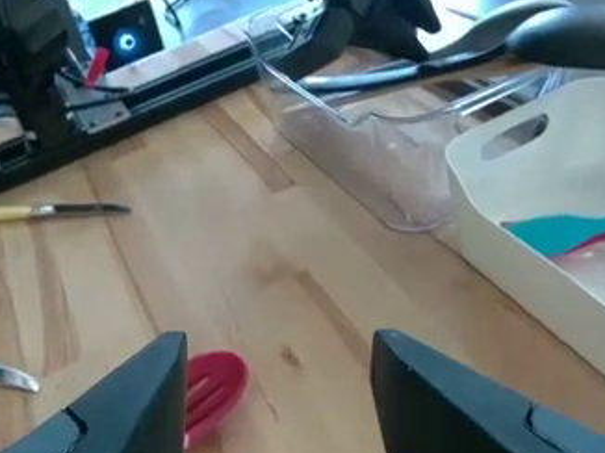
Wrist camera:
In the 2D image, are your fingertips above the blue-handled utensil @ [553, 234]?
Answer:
No
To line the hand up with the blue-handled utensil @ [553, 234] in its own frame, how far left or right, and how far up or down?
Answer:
Right 19.3cm / down 6.5cm
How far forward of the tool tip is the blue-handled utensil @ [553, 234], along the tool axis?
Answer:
26.9cm
